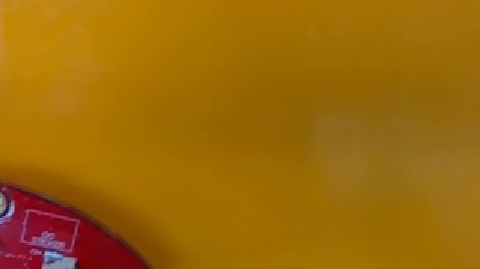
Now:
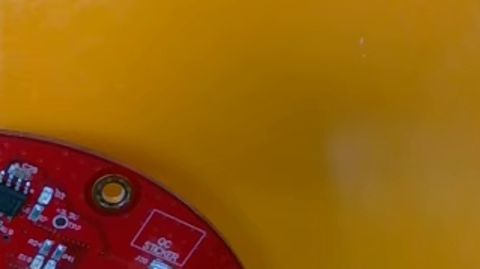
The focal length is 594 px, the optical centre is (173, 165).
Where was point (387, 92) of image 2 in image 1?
[338, 75]
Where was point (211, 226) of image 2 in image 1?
moved
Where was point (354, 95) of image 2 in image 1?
[308, 78]
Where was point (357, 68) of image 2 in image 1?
[311, 54]
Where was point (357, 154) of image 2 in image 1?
[312, 129]
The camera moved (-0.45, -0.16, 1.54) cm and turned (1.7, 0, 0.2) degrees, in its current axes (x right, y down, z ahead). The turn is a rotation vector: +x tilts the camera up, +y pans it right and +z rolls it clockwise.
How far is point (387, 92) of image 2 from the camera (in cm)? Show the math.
Same point in image 1: (338, 75)
Lens distortion: small
Without the rotation = (338, 75) rotated by (-1.7, 0, -0.2) degrees = (337, 92)
Disparity in x = 337 − 387 = -50 px
Pixels from centre = 337 − 173 = 164 px
Depth = (focal length × move right − pixels from centre × move ahead) ÷ disparity = (594 × (-0.45) − 164 × 1.54) ÷ (-50) = (-267.3 − 252.56) ÷ (-50) = -519.86 ÷ (-50) = 10.4 cm
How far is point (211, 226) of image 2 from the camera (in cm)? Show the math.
Same point in image 1: it moved, so can't triangulate
Depth ≈ 9.7 cm
